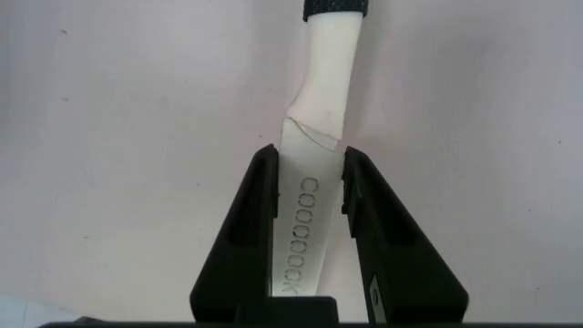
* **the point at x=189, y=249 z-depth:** 17 centimetres
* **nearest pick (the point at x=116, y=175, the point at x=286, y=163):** the point at x=286, y=163
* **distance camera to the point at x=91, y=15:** 15 centimetres
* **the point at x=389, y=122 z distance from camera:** 15 centimetres
